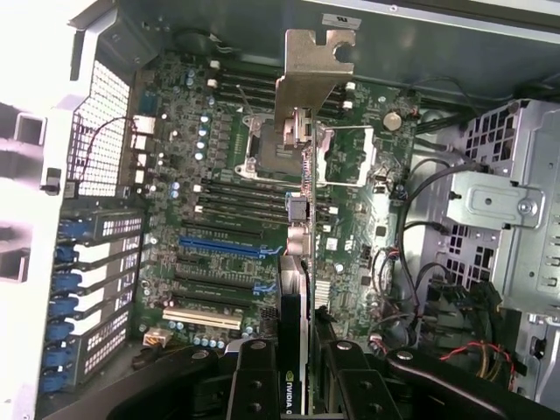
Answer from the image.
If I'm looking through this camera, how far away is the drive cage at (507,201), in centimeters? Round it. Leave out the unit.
31
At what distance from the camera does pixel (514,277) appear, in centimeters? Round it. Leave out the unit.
31
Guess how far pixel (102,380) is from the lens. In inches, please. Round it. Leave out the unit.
12
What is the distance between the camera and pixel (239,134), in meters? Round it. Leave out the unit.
0.38
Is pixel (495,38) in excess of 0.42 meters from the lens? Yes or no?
No
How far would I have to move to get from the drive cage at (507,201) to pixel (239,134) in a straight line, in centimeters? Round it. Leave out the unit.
27
